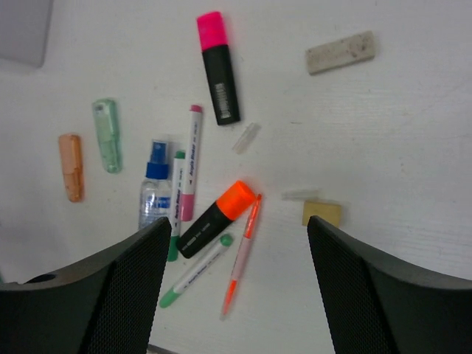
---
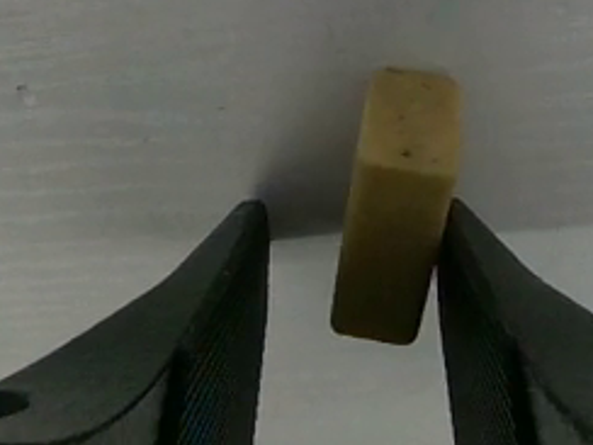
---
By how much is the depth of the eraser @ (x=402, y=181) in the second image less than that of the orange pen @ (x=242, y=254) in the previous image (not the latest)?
17.3 cm

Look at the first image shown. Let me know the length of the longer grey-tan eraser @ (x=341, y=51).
about 5.6 cm

